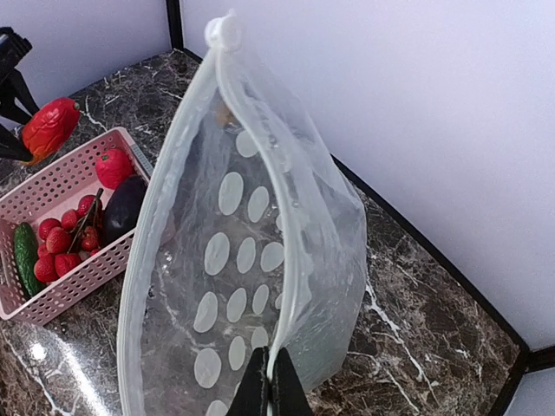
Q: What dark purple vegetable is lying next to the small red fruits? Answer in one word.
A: Eggplant
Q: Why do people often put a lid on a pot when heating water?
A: A lid keeps heat in, so the water boils faster.
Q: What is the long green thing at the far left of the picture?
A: It looks like a cucumber.
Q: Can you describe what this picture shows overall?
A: A clear plastic bag with pale oval spots is held up in the foreground by a dark gripper, above a dark marbled surface with pale walls behind it. To the left, another dark gripper holds a red and orange item near a container of produce.
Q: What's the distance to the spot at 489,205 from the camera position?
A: Estimated at 351 mm.
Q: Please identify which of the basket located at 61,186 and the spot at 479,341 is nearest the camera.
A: Going with the spot at 479,341.
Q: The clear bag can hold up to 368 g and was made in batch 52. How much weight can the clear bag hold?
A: Up to 368 g
